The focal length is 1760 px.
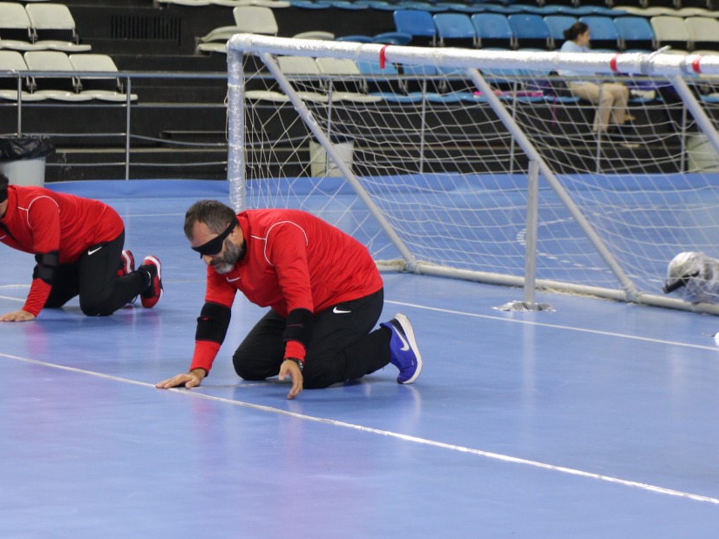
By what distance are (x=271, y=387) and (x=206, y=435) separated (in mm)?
1269

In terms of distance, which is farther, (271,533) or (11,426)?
(11,426)

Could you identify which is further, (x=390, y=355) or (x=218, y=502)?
(x=390, y=355)

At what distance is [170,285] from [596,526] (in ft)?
22.8

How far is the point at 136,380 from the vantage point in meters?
8.42

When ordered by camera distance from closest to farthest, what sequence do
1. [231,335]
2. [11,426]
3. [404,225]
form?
1. [11,426]
2. [231,335]
3. [404,225]

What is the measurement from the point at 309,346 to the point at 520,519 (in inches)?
100

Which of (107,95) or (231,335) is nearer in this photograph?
(231,335)

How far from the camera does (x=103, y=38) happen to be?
21988 millimetres

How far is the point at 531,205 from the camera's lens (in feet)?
36.8

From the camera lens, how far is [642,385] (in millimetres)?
8656

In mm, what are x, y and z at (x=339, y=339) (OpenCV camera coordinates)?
(-94, 326, 8254)

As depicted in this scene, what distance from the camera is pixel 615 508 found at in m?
6.00

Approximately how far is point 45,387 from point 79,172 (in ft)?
39.2

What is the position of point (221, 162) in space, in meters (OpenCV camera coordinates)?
(-1.65, -1.28, 21.09)

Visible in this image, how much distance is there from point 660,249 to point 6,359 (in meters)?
7.87

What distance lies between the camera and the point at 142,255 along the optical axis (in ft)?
45.3

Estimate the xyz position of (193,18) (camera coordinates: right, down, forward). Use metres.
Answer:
(-2.12, -3.21, 22.53)

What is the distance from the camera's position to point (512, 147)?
2165 centimetres

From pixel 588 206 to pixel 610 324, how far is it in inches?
308

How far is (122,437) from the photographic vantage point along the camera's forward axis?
23.1ft

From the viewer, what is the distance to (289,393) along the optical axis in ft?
26.2

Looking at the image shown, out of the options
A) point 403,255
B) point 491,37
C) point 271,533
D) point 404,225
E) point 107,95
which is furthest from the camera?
point 491,37
